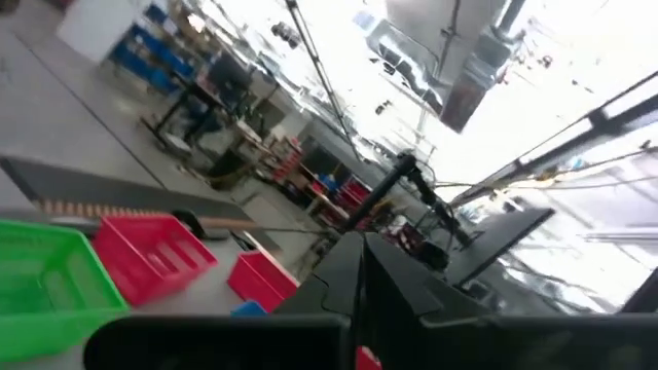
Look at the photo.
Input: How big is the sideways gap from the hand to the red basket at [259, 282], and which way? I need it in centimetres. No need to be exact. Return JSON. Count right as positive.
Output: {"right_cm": -12}
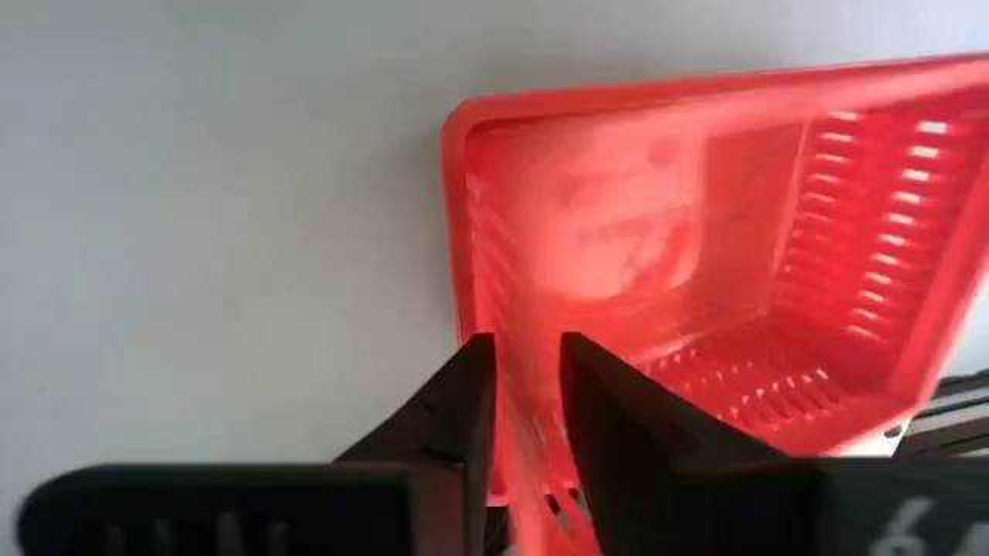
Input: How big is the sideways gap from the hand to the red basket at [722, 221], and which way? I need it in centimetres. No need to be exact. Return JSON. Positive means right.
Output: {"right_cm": 7}
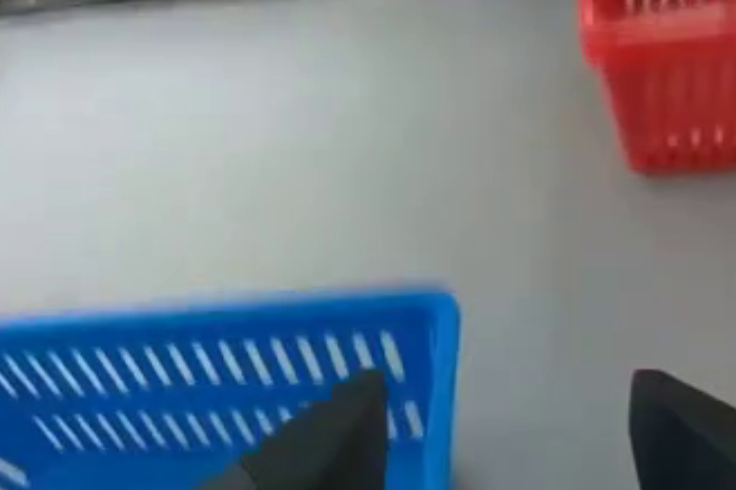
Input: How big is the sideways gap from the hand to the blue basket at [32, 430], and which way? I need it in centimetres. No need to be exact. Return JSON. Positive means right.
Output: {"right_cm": -13}
